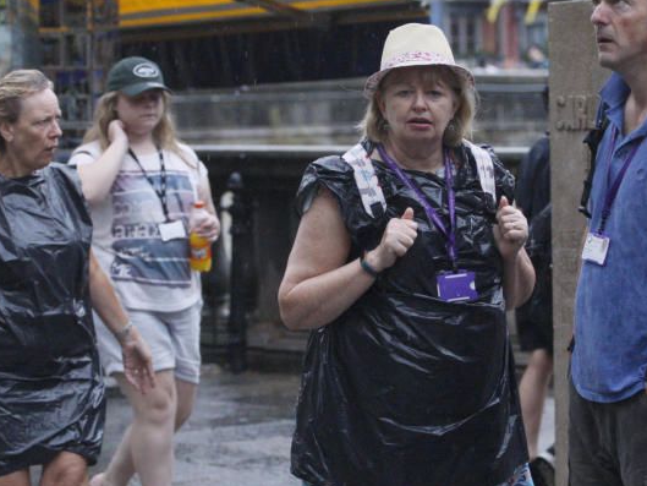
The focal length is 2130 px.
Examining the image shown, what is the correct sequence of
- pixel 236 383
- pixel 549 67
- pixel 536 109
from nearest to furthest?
1. pixel 549 67
2. pixel 236 383
3. pixel 536 109

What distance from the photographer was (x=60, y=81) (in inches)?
489

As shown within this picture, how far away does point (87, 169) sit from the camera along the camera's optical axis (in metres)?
8.10

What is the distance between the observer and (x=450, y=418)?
5.07 m

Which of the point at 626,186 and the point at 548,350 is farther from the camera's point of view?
the point at 548,350

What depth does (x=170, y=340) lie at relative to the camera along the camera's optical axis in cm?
826

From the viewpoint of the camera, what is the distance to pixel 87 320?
654cm

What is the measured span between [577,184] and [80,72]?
6272mm

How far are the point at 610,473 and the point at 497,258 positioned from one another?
2.00ft

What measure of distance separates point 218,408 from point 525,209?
3728 mm

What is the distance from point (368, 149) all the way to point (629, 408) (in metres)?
0.94

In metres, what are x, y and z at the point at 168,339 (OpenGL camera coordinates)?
(-0.60, -0.37, -8.24)

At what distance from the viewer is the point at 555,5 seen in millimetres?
6680

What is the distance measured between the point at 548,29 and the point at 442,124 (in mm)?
1656

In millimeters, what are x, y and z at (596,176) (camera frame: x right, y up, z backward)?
(629, 152, -4909)

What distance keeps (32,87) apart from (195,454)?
421cm

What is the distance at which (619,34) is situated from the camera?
4736mm

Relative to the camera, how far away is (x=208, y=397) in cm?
1276

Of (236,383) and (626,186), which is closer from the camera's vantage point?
(626,186)

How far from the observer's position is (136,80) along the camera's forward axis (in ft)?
26.9

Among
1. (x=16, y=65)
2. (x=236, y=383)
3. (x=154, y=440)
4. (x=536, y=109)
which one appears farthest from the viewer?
(x=536, y=109)

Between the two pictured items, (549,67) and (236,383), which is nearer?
(549,67)

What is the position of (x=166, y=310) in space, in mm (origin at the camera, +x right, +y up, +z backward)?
(-601, -258, -8205)
